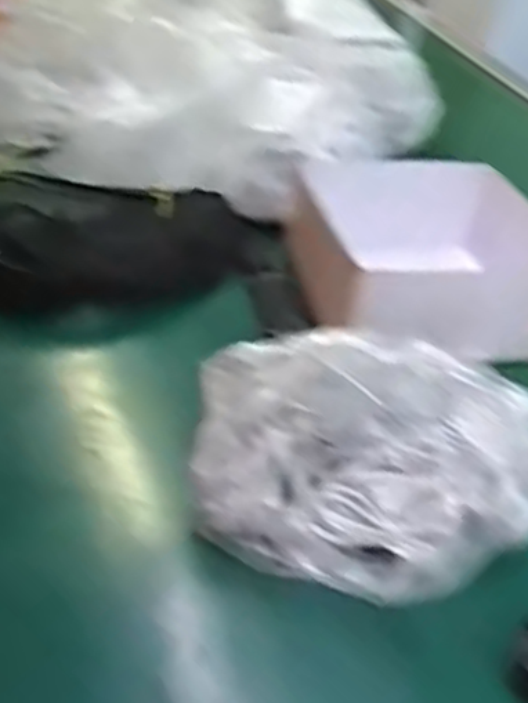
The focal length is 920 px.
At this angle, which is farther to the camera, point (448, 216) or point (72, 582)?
point (448, 216)

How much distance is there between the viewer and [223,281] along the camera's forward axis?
86.7cm

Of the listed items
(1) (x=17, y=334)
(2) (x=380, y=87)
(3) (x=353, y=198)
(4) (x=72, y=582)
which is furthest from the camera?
(2) (x=380, y=87)

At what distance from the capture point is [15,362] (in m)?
0.736

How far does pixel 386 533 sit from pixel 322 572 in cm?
5.9

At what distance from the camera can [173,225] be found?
88.3 cm

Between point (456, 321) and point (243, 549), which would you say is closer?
point (243, 549)

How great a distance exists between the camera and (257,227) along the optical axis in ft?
3.016

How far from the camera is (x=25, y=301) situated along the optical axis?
31.90 inches

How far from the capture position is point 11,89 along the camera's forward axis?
1.090 m

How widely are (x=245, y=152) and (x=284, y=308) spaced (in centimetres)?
19.8

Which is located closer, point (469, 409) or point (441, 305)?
point (469, 409)

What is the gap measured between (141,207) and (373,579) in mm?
460

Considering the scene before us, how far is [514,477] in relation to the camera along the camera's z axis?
2.016 ft

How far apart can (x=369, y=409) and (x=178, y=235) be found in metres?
0.330

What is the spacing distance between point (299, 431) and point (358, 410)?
42mm

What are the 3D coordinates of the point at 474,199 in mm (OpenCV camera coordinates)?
(206, -147, 938)

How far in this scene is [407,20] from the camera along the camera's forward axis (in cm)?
168.7

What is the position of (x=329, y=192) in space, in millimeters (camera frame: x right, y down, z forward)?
(60, -144, 874)

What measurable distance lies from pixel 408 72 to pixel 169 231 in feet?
1.581

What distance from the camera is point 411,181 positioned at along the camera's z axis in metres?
0.923

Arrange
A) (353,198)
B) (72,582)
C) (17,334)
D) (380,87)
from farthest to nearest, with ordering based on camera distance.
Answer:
1. (380,87)
2. (353,198)
3. (17,334)
4. (72,582)

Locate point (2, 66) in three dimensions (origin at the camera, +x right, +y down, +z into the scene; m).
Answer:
(-0.296, -0.319, 1.066)
